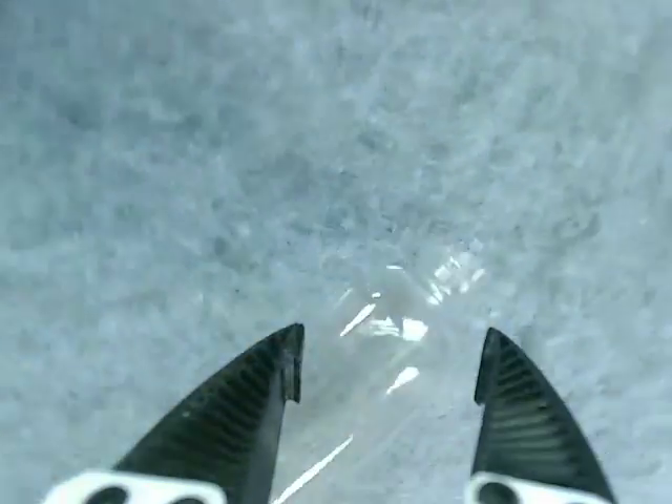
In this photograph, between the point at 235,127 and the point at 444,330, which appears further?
the point at 444,330

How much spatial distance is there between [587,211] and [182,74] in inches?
5.17

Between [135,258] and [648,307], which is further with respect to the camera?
[648,307]

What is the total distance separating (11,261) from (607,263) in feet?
0.614

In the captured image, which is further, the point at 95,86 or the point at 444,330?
the point at 444,330

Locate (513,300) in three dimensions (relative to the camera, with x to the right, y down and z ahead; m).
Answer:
(0.056, 0.016, 0.161)

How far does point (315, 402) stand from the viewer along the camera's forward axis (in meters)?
0.163

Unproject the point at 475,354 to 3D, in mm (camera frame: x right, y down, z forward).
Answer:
(44, 36, 166)

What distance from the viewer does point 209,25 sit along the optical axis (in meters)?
0.127

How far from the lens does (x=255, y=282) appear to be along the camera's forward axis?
147mm

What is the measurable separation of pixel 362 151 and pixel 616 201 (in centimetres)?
8.6

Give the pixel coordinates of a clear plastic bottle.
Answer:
(404, 331)

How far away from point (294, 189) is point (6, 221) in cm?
8.1

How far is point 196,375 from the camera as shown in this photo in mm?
153

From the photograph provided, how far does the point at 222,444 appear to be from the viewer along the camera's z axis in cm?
8.4

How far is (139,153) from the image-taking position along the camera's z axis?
13.3 centimetres

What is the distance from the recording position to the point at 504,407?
99 millimetres

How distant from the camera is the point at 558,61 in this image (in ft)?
0.465
